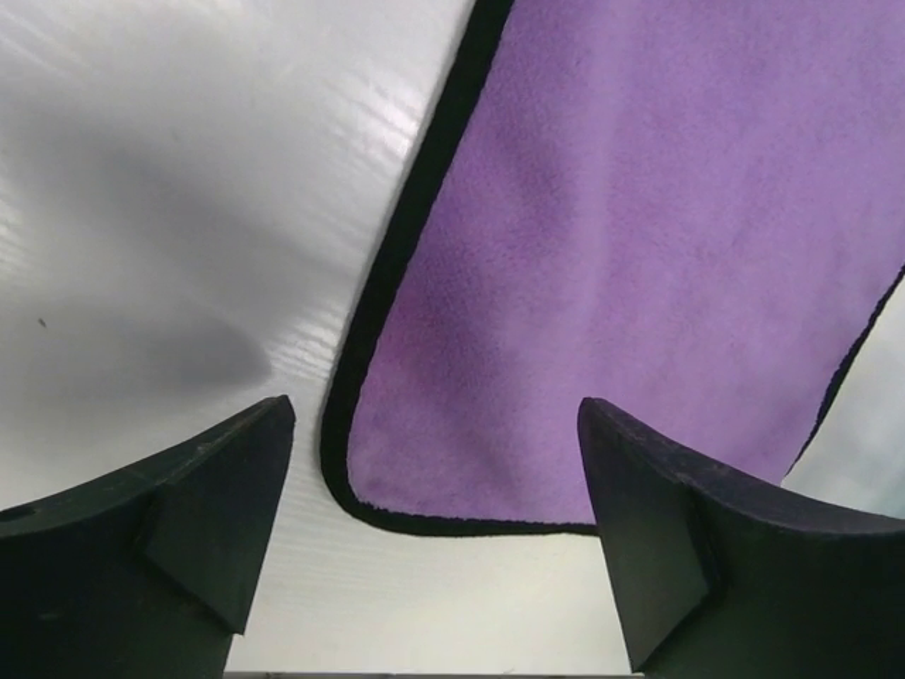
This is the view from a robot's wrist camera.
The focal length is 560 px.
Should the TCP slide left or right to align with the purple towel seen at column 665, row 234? The answer is right.
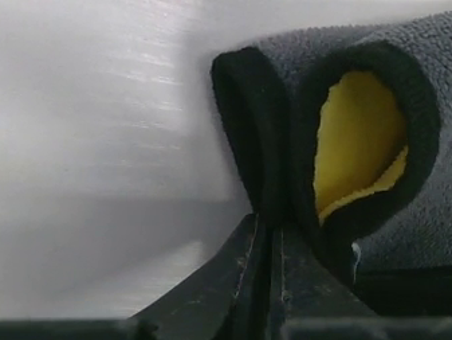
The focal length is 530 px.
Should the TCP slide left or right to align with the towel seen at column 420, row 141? The answer is right.
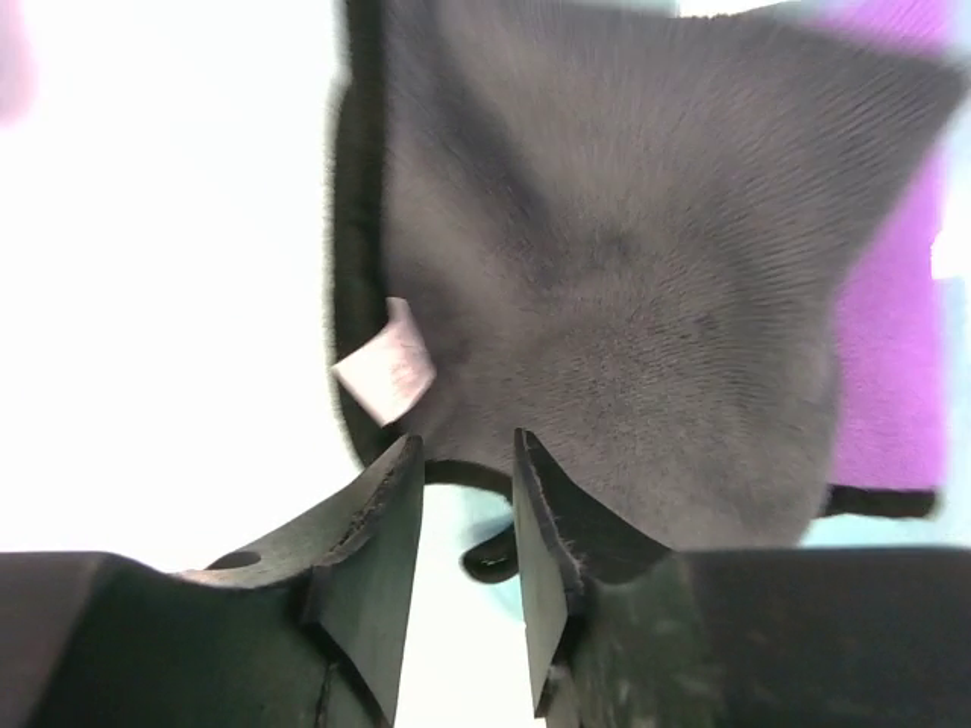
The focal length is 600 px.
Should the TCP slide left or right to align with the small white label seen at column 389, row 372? The answer is left.
